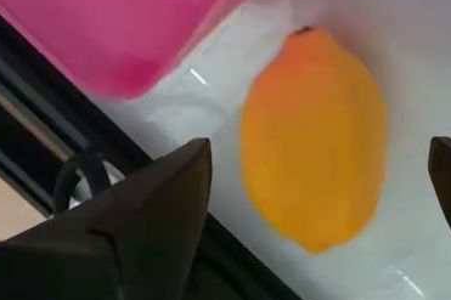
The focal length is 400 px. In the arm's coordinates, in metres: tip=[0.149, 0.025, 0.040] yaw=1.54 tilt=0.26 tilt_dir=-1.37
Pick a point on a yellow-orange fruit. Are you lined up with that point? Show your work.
Yellow-orange fruit: pixel (314, 140)
Where the gripper would land: (322, 150)
Error right in the image ≈ -0.003 m
Error up in the image ≈ 0.003 m
Image right, in the arm's axes = (cos(yaw), sin(yaw)) = (cos(1.54), sin(1.54)) = (0.031, 1.000)
Image up, in the arm's axes = (-sin(yaw), cos(yaw)) = (-1.000, 0.031)
Move = error right × image right + error up × image up = -0.003 × (0.031, 1.000) + 0.003 × (-1.000, 0.031) = (-0.003, -0.003) m
Goal = tip + move = (0.149, 0.025) + (-0.003, -0.003) = (0.146, 0.022) m
Length of the move = √((-0.003)² + (-0.003)²) = 0.004 m
Lined up (within 0.02 m)? 0.004 < 0.02, so yes
